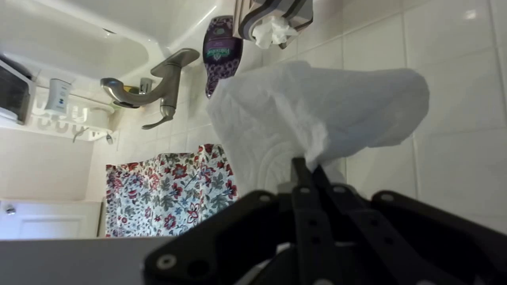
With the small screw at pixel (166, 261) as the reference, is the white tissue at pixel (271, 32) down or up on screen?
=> up
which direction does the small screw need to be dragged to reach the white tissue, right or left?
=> right
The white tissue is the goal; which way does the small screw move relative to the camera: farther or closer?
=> farther
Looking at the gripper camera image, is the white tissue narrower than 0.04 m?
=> no
